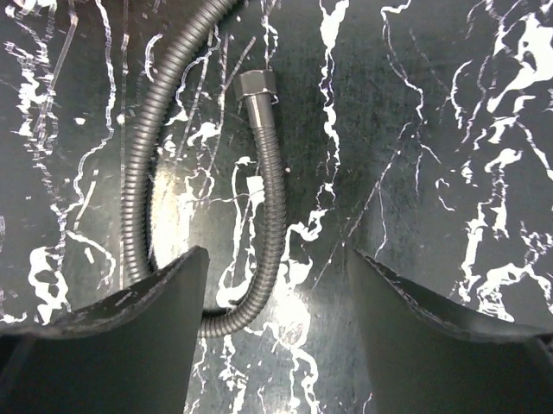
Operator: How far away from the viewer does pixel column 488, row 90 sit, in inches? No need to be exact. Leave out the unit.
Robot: 8
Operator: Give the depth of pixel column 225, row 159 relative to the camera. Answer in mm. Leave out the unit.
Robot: 216
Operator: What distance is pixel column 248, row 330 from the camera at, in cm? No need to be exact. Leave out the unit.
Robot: 23
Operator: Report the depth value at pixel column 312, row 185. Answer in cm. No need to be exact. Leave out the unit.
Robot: 22
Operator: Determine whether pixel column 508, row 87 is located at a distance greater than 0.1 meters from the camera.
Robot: Yep
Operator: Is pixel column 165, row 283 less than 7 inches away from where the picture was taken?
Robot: Yep
